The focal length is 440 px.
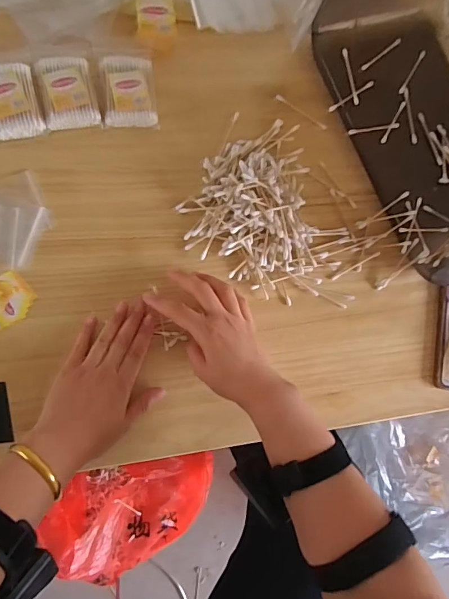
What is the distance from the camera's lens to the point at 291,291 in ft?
1.73

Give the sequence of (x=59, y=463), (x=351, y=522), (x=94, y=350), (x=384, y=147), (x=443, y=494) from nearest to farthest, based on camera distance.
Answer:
(x=351, y=522)
(x=59, y=463)
(x=94, y=350)
(x=384, y=147)
(x=443, y=494)

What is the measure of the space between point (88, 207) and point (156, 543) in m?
0.62

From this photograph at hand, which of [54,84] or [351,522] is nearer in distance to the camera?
[351,522]

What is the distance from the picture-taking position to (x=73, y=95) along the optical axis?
0.50m

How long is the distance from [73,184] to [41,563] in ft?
1.25

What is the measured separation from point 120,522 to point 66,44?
0.70 metres

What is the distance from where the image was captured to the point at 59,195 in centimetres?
48.9

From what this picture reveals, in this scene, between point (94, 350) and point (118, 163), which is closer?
point (94, 350)

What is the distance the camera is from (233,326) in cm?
44.3

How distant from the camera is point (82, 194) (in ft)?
1.62

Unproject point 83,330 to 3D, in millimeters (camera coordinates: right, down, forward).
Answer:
(-152, 37, 458)

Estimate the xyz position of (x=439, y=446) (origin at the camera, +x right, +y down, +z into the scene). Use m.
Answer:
(0.490, 0.348, 0.989)

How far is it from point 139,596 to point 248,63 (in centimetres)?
98.5

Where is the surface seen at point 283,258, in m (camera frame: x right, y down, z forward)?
(0.064, -0.039, 0.514)

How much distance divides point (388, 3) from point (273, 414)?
581mm

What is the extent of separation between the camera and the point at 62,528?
63.2cm

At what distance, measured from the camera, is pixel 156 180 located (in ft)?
1.71

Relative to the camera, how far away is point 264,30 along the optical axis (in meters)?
0.58

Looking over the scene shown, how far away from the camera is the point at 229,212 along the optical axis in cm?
51.3

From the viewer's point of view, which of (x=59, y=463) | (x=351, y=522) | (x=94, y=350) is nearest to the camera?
(x=351, y=522)

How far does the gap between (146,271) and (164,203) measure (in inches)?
3.26

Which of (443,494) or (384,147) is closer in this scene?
(384,147)
